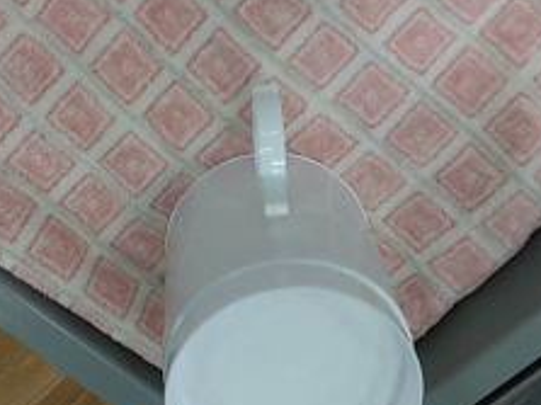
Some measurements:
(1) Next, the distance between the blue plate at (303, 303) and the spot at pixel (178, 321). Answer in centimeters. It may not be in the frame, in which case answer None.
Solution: None
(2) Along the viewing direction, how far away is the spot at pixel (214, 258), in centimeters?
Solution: 19.8 centimetres
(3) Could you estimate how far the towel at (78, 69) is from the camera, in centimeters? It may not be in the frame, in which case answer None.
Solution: 23.3 centimetres
